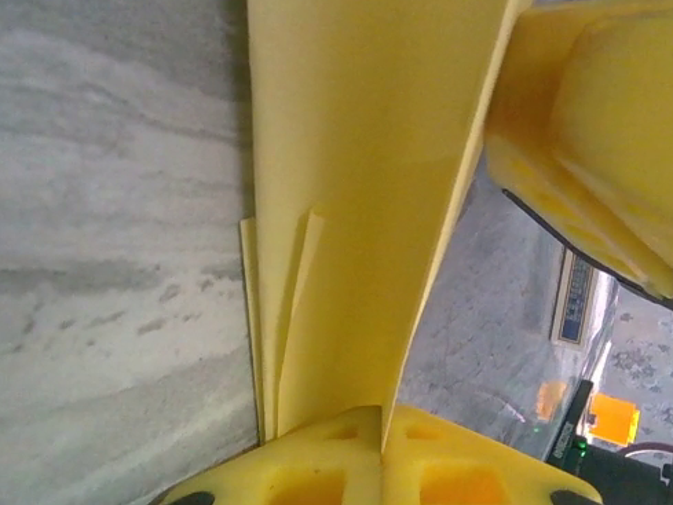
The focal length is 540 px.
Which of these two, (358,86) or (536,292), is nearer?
(358,86)

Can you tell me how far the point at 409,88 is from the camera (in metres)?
0.063

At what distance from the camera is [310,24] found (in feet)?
0.200

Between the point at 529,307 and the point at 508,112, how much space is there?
0.553ft

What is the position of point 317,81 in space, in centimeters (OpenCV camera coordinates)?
(-0.2, -2.0, 6.4)

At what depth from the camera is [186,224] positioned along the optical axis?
0.202ft

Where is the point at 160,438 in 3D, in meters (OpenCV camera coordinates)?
(-0.020, 0.022, 0.065)

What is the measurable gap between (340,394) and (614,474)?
35.7 centimetres

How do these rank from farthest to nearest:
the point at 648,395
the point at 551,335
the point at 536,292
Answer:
the point at 648,395
the point at 551,335
the point at 536,292

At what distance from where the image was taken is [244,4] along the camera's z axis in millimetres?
62

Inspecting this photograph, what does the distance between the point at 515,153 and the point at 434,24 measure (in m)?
0.023

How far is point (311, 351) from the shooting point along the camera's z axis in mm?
79

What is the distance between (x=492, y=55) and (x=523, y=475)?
0.165 ft

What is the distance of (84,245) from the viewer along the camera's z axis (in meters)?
0.052

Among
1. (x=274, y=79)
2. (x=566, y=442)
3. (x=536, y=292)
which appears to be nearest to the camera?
(x=274, y=79)

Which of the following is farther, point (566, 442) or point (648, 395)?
point (648, 395)

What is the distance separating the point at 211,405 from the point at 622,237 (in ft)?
0.216

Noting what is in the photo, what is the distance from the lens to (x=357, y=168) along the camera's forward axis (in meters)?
0.068

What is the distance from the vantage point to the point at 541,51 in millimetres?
65

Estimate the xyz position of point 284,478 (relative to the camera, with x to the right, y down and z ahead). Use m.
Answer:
(-0.007, 0.029, 0.072)

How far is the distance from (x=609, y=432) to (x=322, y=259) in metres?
0.551

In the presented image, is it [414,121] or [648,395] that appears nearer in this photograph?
[414,121]

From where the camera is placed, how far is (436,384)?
0.142 metres
